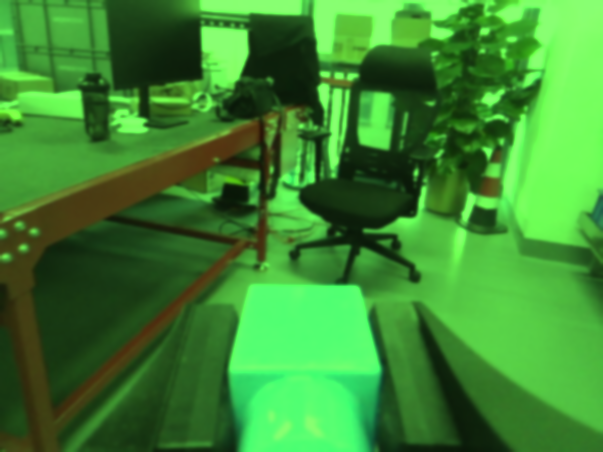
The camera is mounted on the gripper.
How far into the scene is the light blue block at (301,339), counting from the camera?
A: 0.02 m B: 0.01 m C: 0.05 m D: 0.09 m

D

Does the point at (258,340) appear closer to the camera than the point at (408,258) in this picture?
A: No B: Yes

B

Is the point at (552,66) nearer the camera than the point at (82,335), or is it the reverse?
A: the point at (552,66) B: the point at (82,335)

B

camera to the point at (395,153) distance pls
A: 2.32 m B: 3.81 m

A

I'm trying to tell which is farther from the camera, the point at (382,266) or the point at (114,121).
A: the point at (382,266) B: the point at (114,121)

A

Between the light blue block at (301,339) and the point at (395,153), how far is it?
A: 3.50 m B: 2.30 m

B

